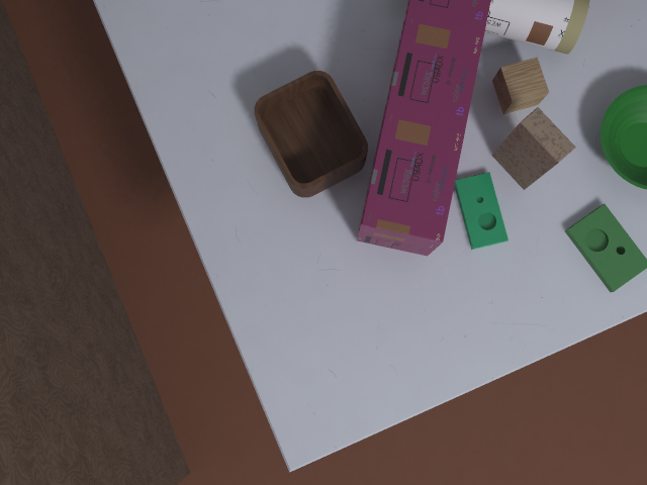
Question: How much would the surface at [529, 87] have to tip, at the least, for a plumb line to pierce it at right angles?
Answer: 0 deg.

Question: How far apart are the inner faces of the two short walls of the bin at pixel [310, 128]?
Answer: 4 in.

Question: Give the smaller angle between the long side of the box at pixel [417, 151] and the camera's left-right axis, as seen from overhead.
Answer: 78 deg.

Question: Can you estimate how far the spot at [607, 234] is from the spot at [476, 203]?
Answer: 5 in.

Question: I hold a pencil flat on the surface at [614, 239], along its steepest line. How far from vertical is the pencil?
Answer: 89 deg.

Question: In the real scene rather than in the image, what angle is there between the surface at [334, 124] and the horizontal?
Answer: 0 deg.

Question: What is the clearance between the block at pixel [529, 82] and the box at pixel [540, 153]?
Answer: 1 in.

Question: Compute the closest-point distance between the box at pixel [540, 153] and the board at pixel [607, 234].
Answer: 2 in.

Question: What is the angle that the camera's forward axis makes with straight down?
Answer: 8 deg.

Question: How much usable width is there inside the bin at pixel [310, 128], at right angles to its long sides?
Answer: 3 in.

